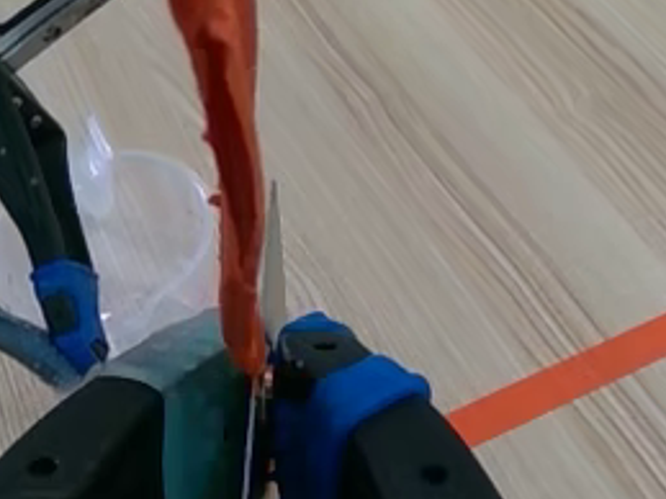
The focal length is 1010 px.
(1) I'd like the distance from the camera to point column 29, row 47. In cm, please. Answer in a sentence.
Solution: The z-distance from the camera to point column 29, row 47 is 29.6 cm.
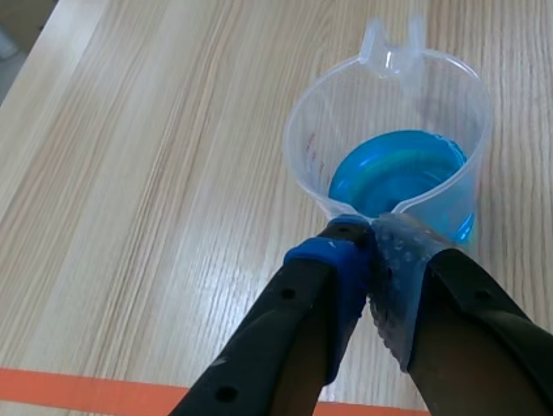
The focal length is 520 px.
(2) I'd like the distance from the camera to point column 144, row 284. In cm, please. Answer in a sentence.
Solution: The z-distance from the camera to point column 144, row 284 is 33.6 cm.
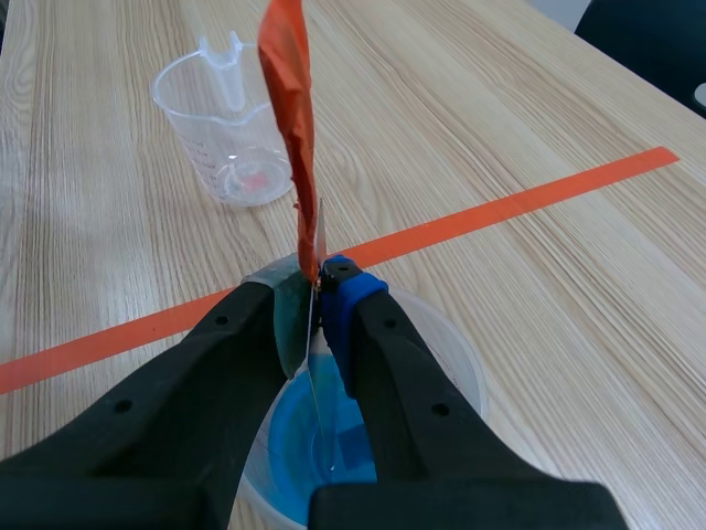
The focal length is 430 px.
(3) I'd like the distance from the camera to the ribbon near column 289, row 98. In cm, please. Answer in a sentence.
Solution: The z-distance from the camera to the ribbon near column 289, row 98 is 7.4 cm.
